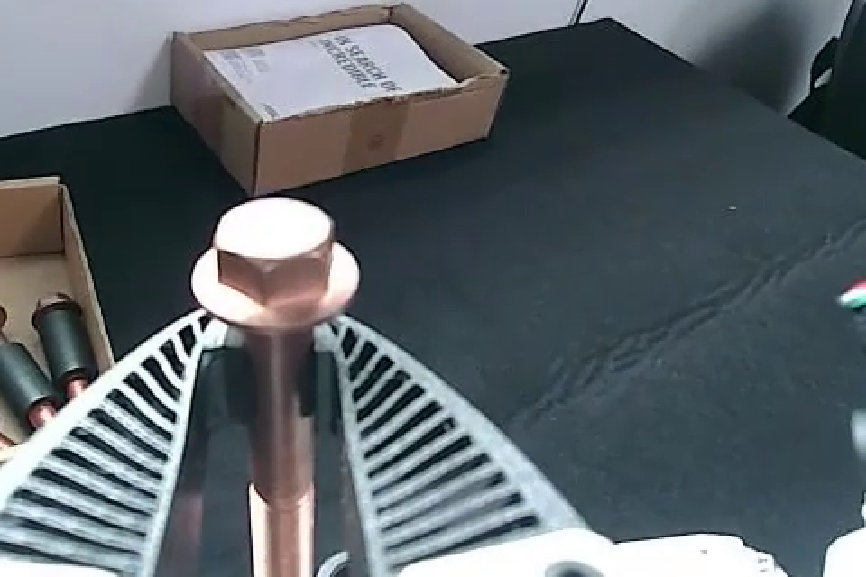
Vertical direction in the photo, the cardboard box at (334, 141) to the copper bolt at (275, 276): down.
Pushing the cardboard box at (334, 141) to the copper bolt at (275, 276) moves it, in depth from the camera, closer
